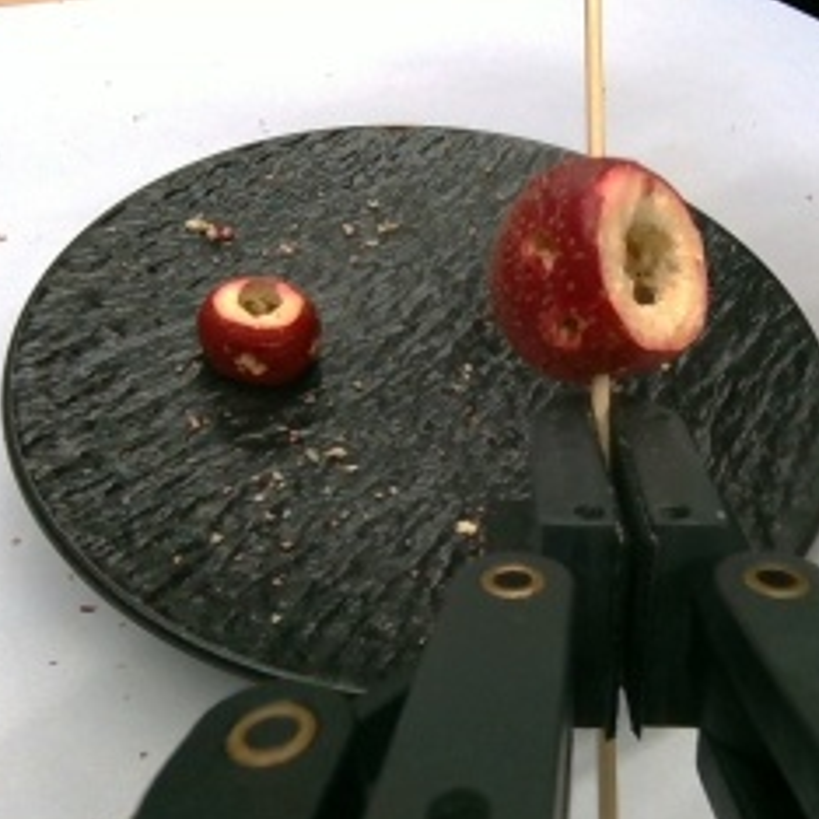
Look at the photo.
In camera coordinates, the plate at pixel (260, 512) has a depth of 16.5 centimetres.
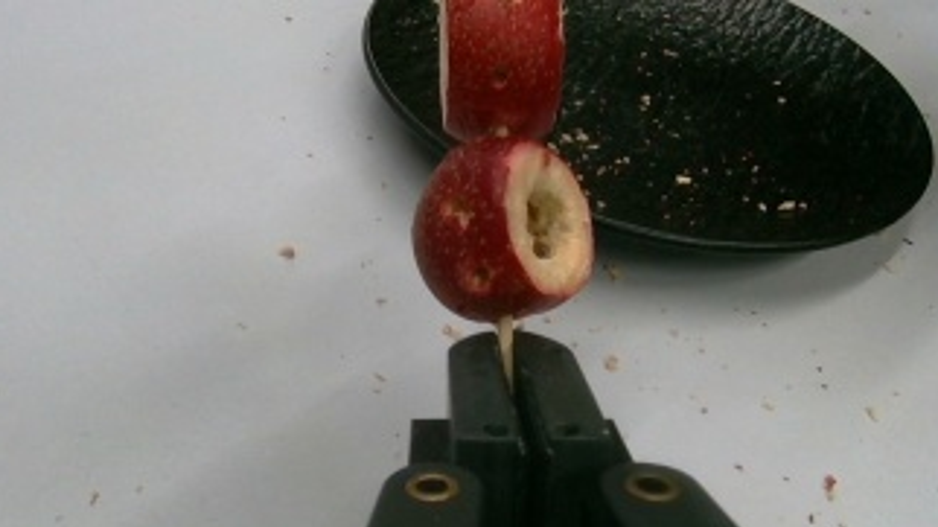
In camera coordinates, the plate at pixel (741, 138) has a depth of 23.5 centimetres.
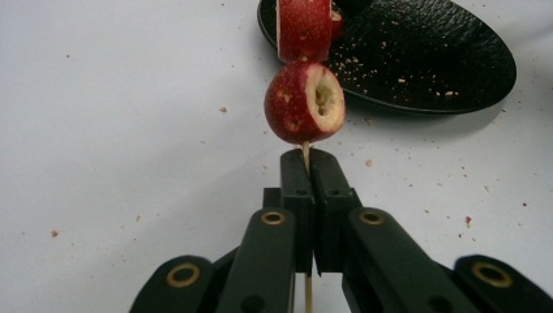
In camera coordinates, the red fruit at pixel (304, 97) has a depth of 7.7 centimetres.
